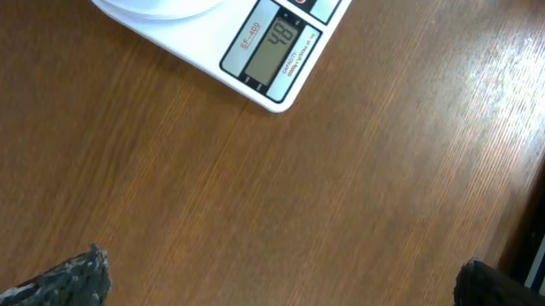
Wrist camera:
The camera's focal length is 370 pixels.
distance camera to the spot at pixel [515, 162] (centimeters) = 30.9
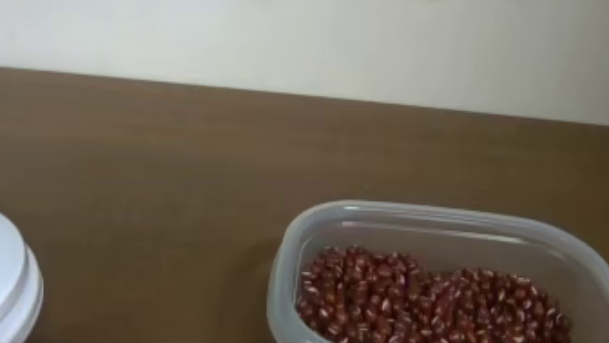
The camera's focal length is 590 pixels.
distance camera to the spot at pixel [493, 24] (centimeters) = 57.3
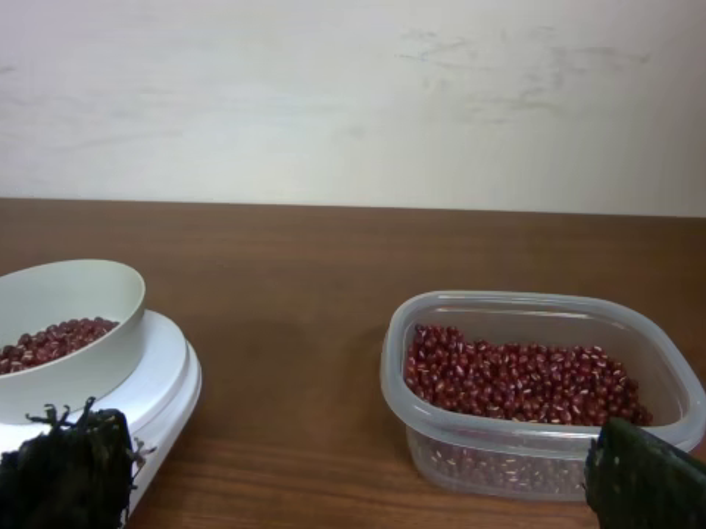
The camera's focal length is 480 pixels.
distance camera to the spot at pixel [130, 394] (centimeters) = 29.0
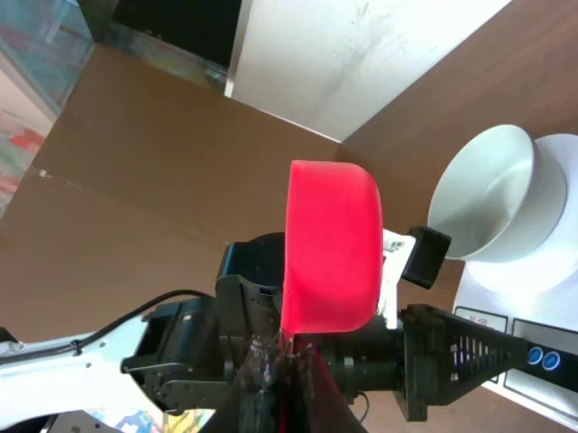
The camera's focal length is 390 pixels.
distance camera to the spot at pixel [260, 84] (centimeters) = 103.8
